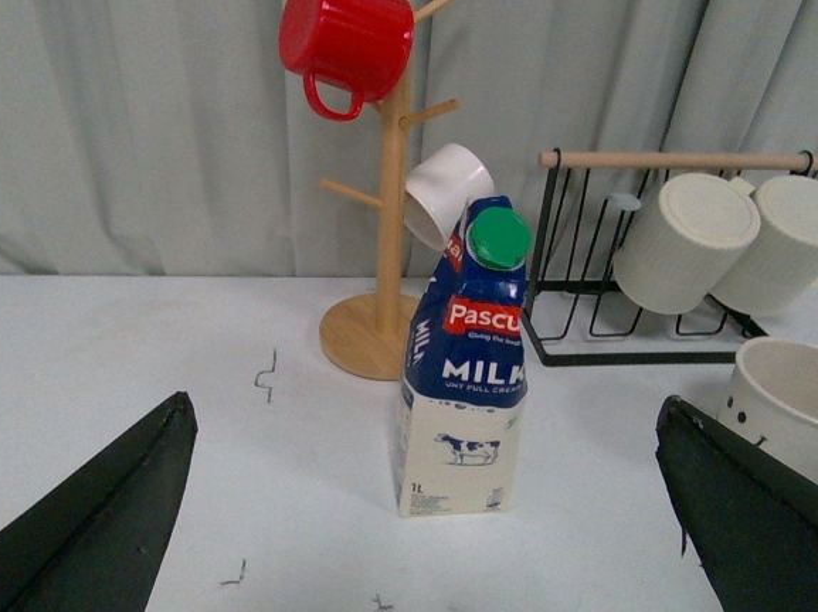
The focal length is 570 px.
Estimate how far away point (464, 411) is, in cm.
31.0
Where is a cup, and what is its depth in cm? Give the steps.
Location: (346, 34)
Edges: (281, 29), (402, 70)
Span in the image = √((402 − 281)² + (70 − 29)²) = 128 px
Actual span ≈ 8.7 cm
Depth = focal length × actual span / span in the image = 570 × 8.7 / 128 = 38.7 cm
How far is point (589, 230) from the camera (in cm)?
57.5
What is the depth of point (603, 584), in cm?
33.9
